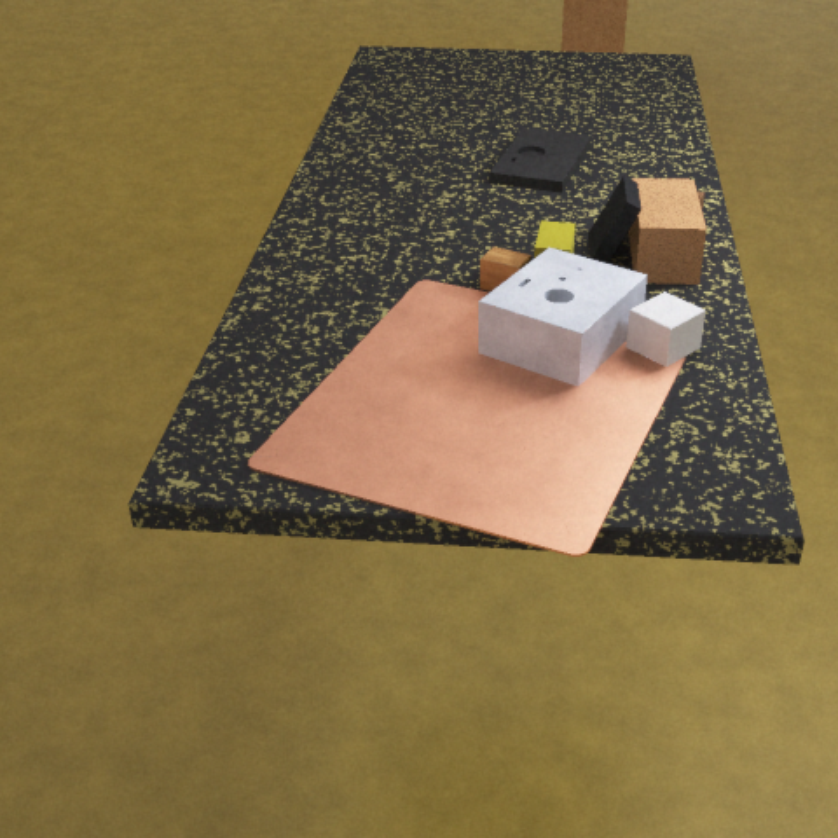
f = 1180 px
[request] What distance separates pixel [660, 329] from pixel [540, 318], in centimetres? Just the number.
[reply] 11.1
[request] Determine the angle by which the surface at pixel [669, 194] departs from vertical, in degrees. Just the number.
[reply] 90
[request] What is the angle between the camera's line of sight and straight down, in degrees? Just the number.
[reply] 55
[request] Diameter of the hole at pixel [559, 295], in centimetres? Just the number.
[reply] 2.7
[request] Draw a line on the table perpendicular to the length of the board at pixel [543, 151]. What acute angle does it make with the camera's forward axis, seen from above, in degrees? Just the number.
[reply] 70
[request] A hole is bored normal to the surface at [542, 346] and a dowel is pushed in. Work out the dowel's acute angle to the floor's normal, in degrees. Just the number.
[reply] 90
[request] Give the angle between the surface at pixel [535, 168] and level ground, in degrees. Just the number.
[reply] 1
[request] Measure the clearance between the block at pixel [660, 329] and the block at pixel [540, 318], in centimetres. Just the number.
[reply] 0.6
